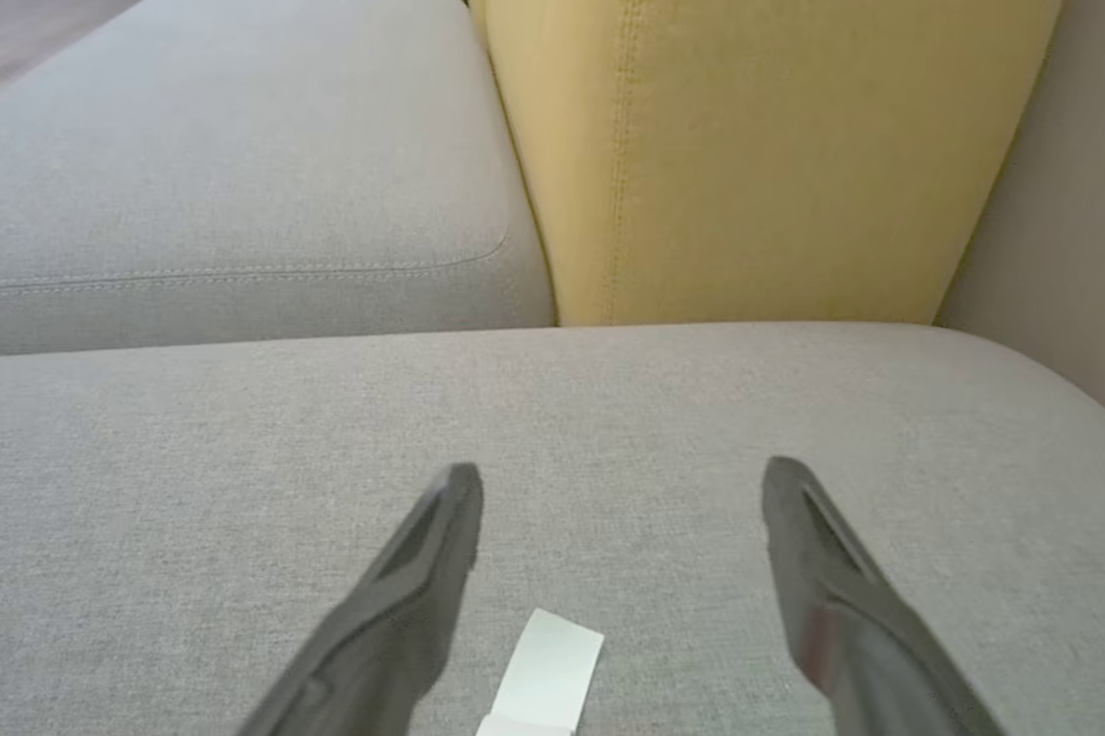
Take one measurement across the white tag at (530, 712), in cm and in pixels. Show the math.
Actual size ≈ 2.6 cm
Opposite edges: (493, 702), (577, 726)
Size in pixels = sqrt((577 - 493)^2 + (726 - 702)^2) = 87 px
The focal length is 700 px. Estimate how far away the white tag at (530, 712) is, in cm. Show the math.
Distance from the camera = focal length * actual size / size in pixels = 700 * 2.6 / 87 = 20.9 cm
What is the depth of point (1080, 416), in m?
0.378
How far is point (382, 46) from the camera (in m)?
0.879
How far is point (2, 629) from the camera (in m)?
0.208
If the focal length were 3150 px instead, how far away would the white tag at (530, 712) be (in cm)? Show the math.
Distance from the camera = focal length * actual size / size in pixels = 3150 * 2.6 / 87 = 94.1 cm
